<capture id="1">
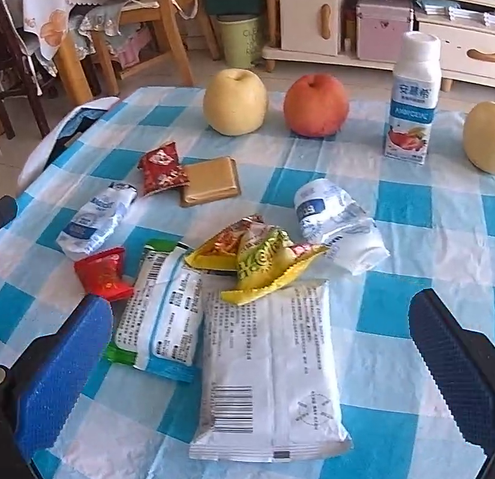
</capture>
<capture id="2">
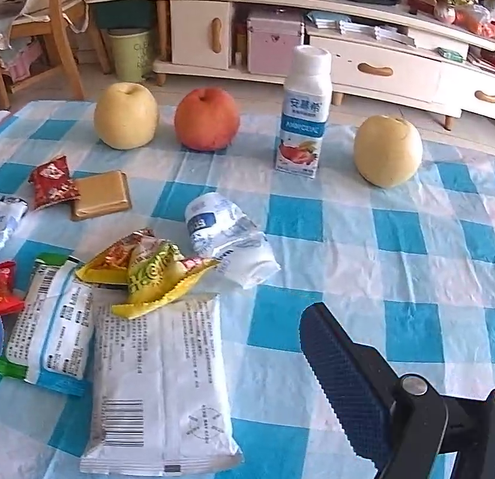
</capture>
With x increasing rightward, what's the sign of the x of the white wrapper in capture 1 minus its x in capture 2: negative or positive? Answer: Positive.
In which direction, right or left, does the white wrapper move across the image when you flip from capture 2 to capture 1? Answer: Right.
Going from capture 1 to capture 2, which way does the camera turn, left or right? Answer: Right.
